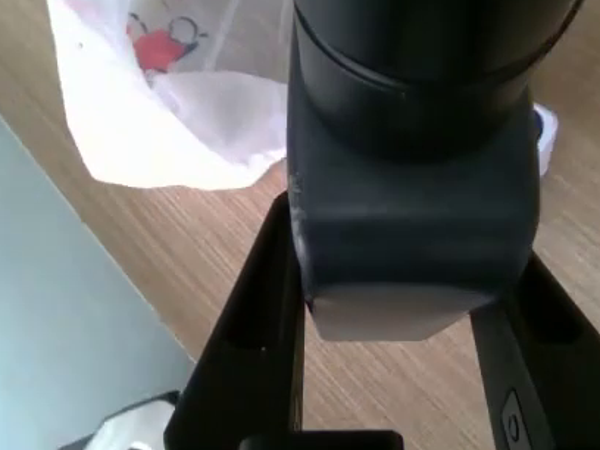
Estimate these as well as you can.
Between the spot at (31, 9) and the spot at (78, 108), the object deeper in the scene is the spot at (31, 9).
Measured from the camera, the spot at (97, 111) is twelve inches away.
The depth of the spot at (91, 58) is twelve inches.
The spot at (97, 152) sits twelve inches from the camera.
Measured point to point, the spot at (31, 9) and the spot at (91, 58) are seven inches apart.
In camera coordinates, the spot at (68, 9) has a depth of twelve inches.
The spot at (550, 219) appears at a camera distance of nine inches.
